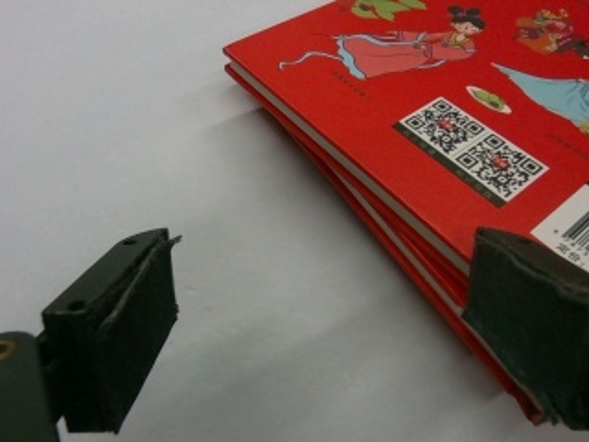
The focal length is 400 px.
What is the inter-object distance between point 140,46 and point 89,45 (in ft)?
0.088

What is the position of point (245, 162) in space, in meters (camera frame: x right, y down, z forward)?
(-0.021, -0.025, 0.169)

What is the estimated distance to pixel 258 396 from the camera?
11.9 centimetres

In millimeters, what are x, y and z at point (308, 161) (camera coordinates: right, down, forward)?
(6, -26, 171)

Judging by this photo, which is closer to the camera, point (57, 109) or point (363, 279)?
point (363, 279)

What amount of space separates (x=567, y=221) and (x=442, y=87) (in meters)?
0.062

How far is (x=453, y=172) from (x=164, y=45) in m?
0.167

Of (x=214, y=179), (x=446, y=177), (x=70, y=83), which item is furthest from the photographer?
(x=70, y=83)

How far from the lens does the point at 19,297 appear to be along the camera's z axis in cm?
13.3

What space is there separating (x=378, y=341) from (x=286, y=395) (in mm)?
34

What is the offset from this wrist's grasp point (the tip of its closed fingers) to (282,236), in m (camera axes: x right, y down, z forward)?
(-0.013, -0.002, 0.037)

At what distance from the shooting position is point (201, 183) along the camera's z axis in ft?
0.533

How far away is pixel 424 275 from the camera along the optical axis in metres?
0.120

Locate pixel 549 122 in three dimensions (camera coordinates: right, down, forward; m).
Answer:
(0.078, -0.030, 0.122)

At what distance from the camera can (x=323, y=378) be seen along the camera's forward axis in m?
0.123

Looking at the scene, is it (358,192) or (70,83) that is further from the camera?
(70,83)

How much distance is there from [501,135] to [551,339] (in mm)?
70

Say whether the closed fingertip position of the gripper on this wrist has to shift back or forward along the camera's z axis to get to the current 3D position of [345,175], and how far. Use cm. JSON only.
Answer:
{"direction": "forward", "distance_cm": 1.9}

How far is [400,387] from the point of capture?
0.122 m

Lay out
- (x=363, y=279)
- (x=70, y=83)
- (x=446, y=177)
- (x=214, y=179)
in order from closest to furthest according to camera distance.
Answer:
(x=446, y=177) → (x=363, y=279) → (x=214, y=179) → (x=70, y=83)

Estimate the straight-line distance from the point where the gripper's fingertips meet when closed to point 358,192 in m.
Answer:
0.031

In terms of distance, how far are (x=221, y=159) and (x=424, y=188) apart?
0.088 m

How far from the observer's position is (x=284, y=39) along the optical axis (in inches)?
6.43

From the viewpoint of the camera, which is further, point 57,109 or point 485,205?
point 57,109

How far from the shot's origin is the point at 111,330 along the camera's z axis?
2.46 inches

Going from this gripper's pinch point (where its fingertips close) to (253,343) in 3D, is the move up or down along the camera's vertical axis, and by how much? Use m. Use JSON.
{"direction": "down", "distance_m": 0.032}

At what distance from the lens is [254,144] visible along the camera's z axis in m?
0.175
